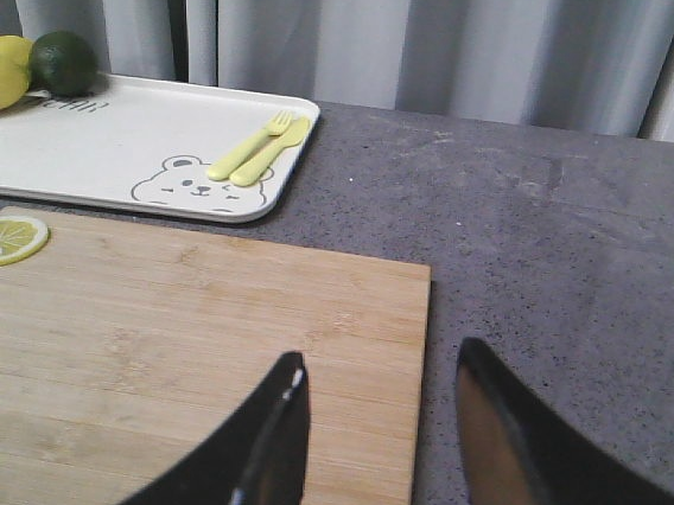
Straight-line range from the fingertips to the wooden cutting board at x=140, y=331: 277 mm.
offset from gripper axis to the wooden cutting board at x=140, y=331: Left by 145 mm / down by 109 mm.
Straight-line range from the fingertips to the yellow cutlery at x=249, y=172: 445 mm.
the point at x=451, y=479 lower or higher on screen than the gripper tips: Lower.
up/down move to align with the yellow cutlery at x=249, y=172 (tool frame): Down by 68 mm.
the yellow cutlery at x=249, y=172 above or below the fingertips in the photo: Above.
